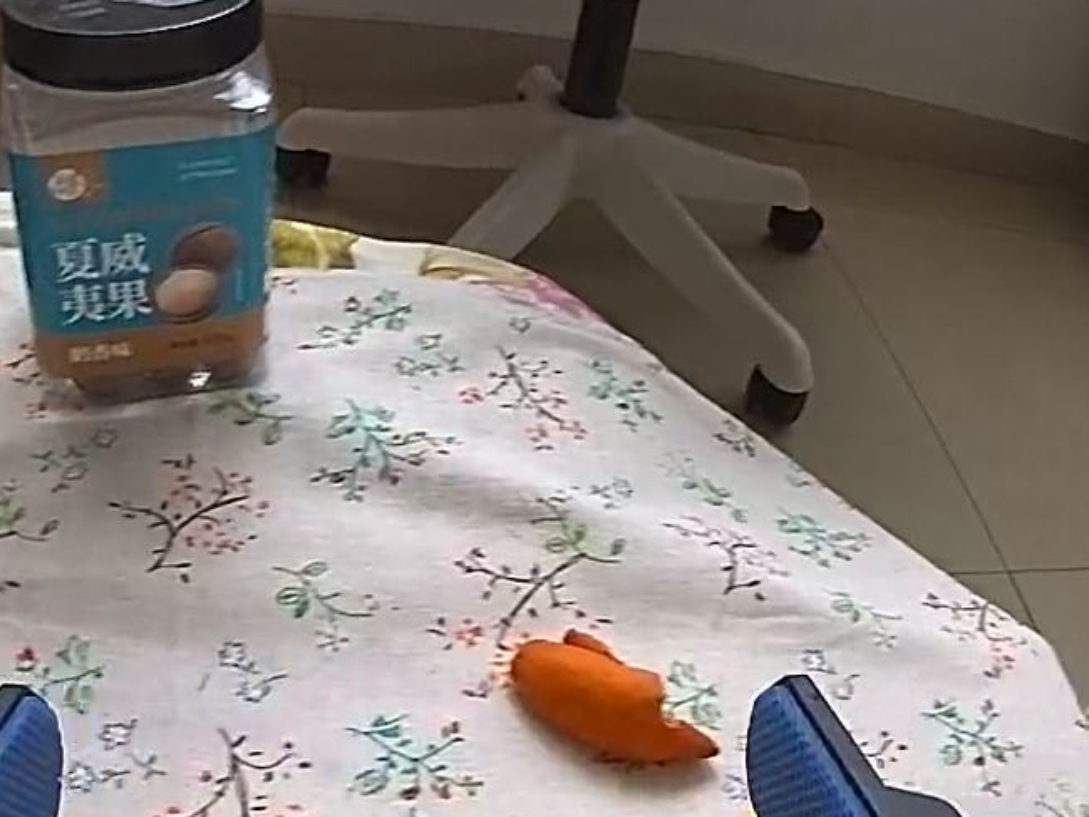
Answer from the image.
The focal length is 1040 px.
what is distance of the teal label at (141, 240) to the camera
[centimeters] 35.0 centimeters
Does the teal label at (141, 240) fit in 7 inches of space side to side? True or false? true
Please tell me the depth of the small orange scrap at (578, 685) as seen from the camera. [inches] 12.2 inches
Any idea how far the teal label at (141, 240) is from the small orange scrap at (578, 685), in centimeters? 21.0 centimeters
